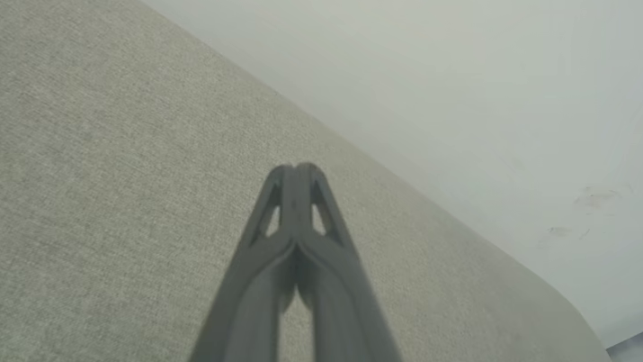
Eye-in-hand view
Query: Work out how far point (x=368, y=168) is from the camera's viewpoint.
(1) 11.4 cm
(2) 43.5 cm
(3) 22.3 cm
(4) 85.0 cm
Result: (2)
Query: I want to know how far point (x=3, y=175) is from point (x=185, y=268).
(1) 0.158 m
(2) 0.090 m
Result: (2)
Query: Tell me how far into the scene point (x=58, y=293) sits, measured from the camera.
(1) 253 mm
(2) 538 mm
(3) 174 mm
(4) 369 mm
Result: (3)
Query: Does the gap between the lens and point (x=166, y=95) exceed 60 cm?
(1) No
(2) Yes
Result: (1)
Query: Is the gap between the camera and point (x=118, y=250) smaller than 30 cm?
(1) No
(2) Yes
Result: (2)
